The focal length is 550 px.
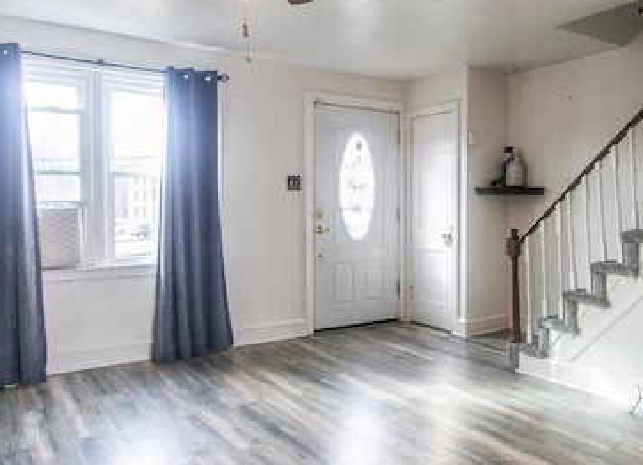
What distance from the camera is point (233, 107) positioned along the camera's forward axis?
509 cm

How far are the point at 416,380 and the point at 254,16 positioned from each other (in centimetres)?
288

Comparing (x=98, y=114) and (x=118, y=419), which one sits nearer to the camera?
(x=118, y=419)

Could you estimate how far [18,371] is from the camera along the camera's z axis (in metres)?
4.18

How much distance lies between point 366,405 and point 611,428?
4.87ft

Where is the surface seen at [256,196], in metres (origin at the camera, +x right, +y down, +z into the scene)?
(-0.58, -0.34, 5.22)

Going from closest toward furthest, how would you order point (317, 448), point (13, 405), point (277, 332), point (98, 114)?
1. point (317, 448)
2. point (13, 405)
3. point (98, 114)
4. point (277, 332)

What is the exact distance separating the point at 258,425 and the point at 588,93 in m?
3.99

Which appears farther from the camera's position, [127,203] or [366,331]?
[366,331]

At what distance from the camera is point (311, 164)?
5.45 m

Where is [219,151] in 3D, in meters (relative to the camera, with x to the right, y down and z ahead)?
(-0.88, -0.72, 4.98)

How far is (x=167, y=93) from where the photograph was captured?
185 inches

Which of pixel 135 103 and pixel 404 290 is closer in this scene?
pixel 135 103

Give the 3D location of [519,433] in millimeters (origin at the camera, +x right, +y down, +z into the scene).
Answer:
(1140, 1153, 3066)

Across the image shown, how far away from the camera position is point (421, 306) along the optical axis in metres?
5.86

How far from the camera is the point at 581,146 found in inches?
192

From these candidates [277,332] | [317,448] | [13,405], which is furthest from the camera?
[277,332]

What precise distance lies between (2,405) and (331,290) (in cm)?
291

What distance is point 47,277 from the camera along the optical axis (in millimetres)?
4411

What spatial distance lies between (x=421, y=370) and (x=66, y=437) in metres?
2.45

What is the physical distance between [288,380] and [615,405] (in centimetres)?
226

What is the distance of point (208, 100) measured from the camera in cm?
486

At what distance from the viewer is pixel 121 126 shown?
4.70 metres
